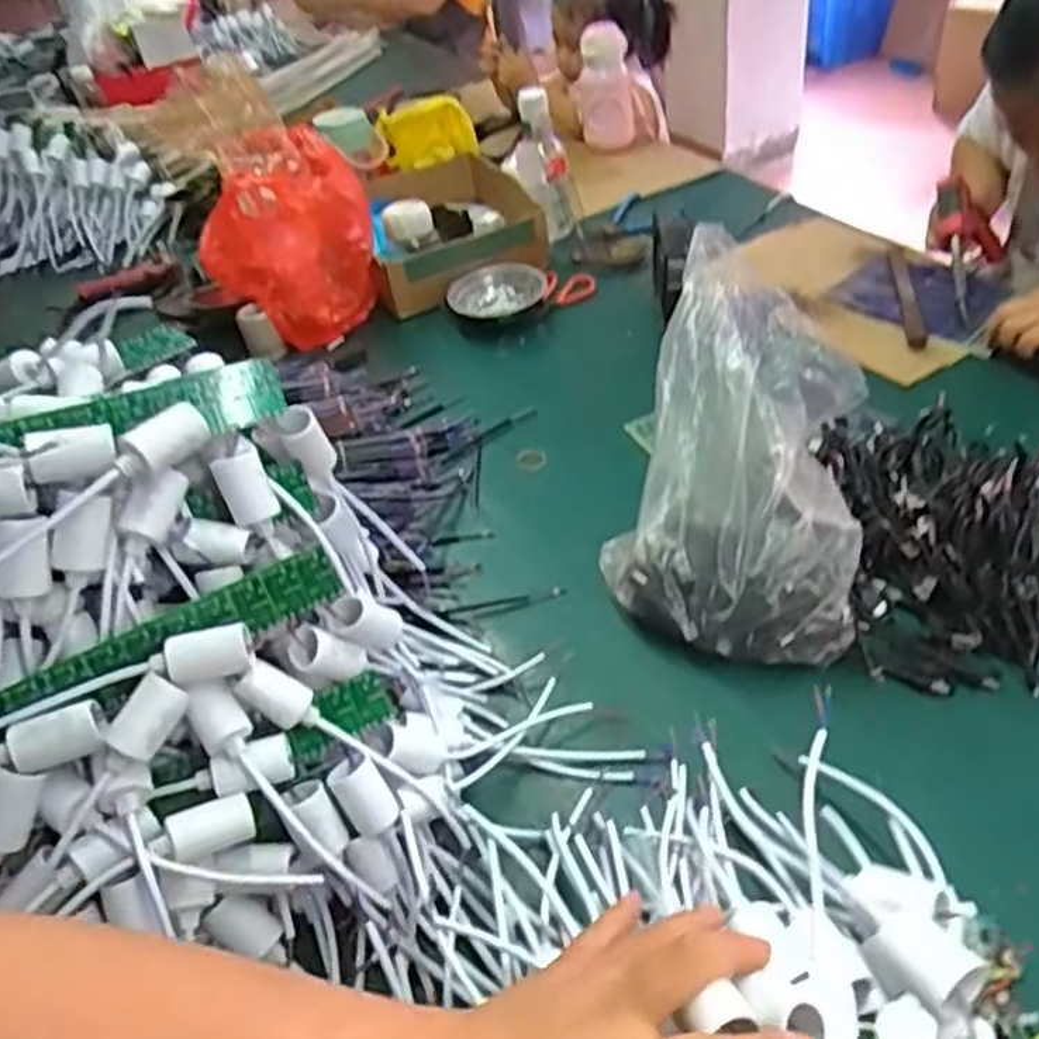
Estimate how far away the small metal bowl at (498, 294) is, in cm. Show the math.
Edge pixels: (450, 311), (546, 276)
Real span ≈ 13.9 cm
Span in pixels = √((546 - 450)² + (311 - 276)²) = 102 px
Focal length ≈ 870 px
Distance = focal length × real span / span in pixels = 870 × 13.9 / 102 = 118.6 cm
